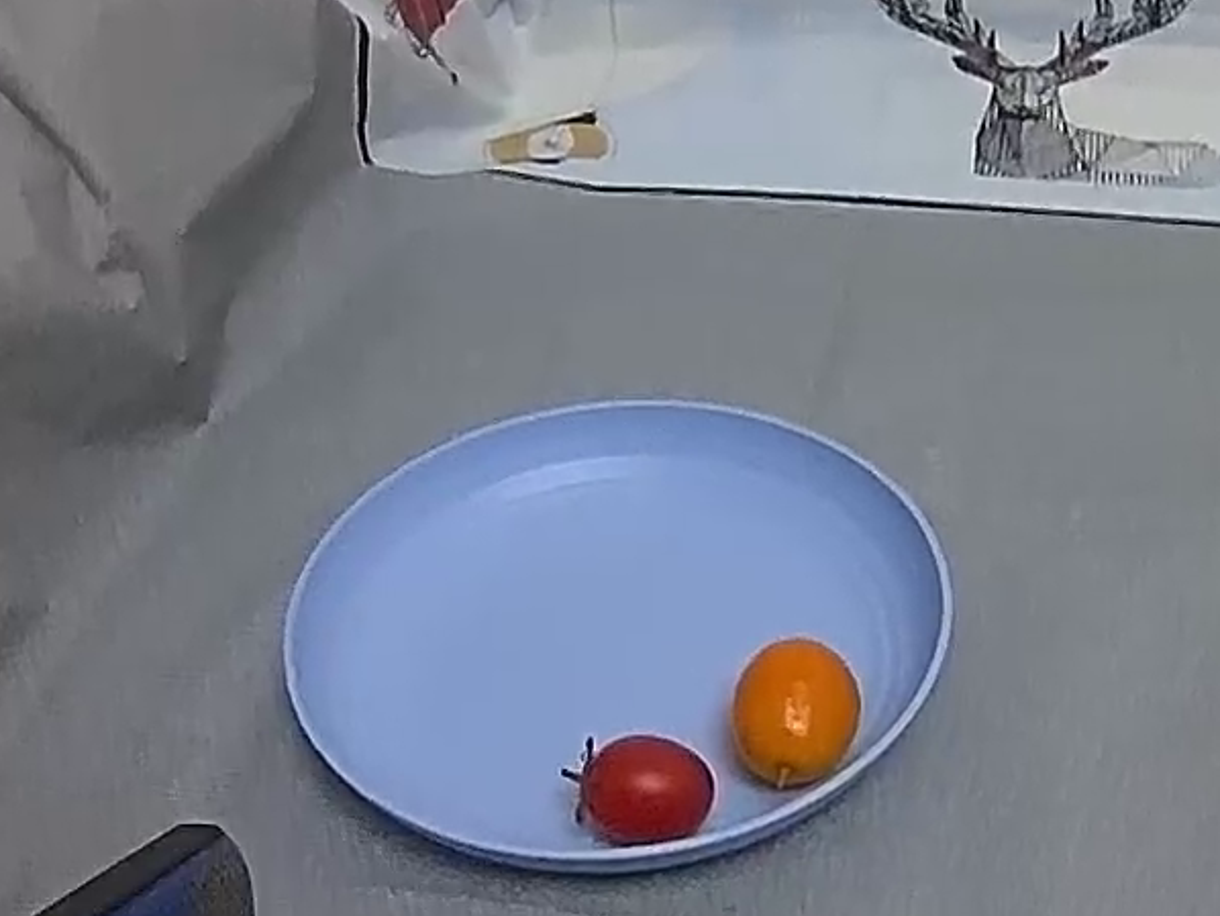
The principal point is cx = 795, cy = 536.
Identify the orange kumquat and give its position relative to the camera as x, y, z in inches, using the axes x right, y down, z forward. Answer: (0.5, 2.3, 15.6)
